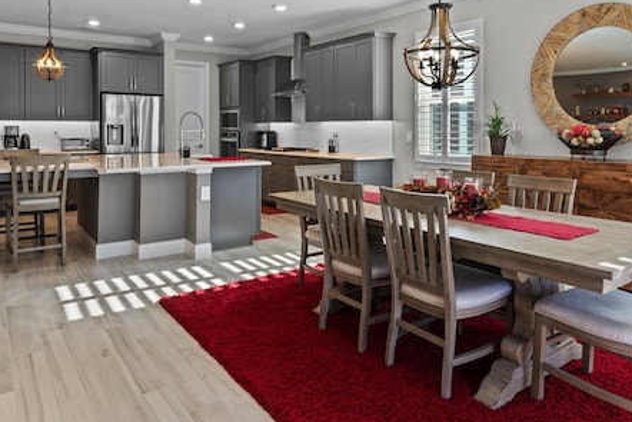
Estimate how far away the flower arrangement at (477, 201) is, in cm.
285.2
